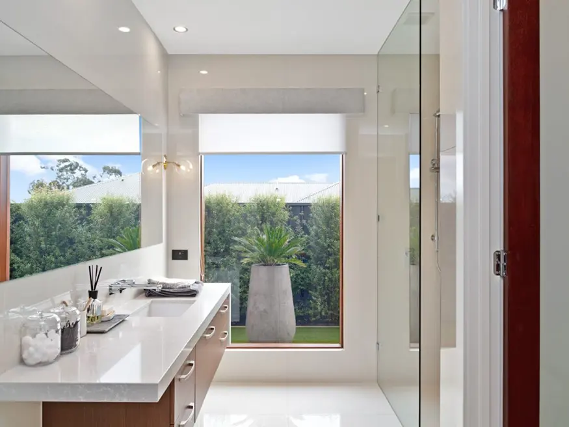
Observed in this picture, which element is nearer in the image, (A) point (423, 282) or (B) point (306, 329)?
(A) point (423, 282)

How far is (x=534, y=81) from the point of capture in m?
1.47

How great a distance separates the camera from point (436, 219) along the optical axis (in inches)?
94.7

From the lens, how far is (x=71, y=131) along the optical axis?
76.5 inches

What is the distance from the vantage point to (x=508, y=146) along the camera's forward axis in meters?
1.47

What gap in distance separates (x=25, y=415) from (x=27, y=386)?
25 cm

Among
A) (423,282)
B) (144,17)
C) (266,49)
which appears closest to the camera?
(423,282)

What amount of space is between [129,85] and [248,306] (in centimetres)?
189

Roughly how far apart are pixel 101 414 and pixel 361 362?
8.01 ft

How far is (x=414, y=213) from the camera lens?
2.59m

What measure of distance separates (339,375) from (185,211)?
1.75 metres

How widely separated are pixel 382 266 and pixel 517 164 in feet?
6.51

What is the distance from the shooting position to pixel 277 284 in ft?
12.2

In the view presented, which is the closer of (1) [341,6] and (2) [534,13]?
(2) [534,13]

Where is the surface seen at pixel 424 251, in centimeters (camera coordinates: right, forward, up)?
(73, 242, -20)

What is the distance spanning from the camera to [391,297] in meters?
3.12

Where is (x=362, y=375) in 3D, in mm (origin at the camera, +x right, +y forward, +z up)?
(604, 3611, -1256)

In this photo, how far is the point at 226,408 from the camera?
10.2 ft

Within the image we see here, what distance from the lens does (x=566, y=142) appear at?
139 centimetres

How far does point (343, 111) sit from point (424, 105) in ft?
3.87

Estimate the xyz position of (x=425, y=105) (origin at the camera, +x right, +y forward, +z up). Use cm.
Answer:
(74, 244, 56)

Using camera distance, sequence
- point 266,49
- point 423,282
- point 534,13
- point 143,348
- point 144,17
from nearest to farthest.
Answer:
point 534,13 → point 143,348 → point 423,282 → point 144,17 → point 266,49

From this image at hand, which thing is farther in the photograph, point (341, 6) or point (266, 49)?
point (266, 49)
